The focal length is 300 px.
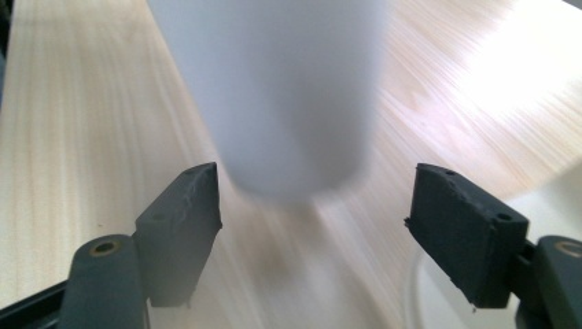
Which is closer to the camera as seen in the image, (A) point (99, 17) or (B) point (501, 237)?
(B) point (501, 237)

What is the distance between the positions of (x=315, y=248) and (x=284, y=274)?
0.061 ft

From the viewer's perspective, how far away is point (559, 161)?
0.20 meters

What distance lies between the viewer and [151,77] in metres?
0.19

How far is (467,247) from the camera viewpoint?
0.242ft

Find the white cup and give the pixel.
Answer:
(275, 88)

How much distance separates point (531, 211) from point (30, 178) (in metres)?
0.25

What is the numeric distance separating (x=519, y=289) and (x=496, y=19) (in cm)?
37.0

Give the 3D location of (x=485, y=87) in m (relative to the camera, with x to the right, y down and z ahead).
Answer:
(0.158, -0.063, 0.241)

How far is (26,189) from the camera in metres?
0.13

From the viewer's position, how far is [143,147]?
0.517ft

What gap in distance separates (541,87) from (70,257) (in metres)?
0.35

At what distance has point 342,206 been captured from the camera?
153 millimetres

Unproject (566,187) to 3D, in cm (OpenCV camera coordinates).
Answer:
(14.4, 1.2, 15.4)

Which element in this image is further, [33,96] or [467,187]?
[33,96]

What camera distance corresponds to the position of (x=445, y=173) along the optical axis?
86 millimetres

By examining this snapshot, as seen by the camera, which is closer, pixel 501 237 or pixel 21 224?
pixel 501 237

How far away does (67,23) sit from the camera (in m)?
0.21
